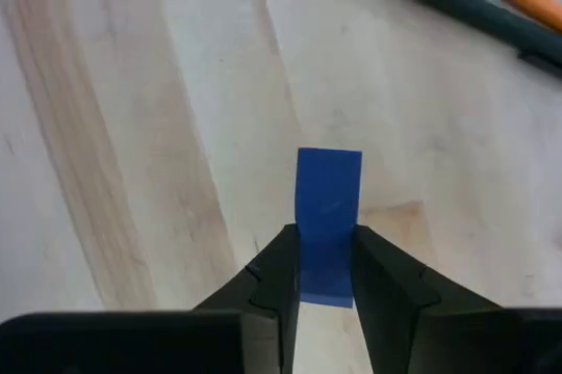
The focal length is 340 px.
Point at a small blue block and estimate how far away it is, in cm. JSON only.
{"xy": [327, 166], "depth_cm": 9.7}
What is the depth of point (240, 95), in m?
0.152
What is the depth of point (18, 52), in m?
0.161
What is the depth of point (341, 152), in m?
0.096
